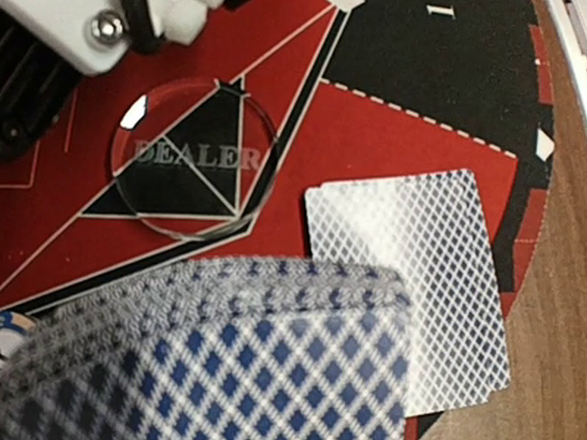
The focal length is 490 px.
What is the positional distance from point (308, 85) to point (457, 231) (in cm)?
8.0

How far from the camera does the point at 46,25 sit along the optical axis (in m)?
0.067

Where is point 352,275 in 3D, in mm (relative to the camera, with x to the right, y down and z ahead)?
(8, 7, 64)

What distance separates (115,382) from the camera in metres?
0.043

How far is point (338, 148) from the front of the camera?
0.184 m

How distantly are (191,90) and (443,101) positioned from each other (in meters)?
0.102

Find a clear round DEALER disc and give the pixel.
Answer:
(192, 163)

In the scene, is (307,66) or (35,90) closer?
(35,90)

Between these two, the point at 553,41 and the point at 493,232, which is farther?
the point at 553,41

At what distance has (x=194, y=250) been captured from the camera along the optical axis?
0.557 ft

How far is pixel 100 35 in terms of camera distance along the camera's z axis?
73mm

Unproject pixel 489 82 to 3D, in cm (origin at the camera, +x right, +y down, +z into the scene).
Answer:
(8.6, -6.0, 20.0)

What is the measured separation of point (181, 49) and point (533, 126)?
6.03 inches

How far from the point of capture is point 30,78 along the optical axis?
0.228 ft

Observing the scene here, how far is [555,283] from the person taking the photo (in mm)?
184

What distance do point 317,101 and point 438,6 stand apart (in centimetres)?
8.0

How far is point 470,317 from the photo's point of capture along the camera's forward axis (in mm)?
171

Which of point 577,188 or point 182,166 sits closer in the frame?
point 182,166
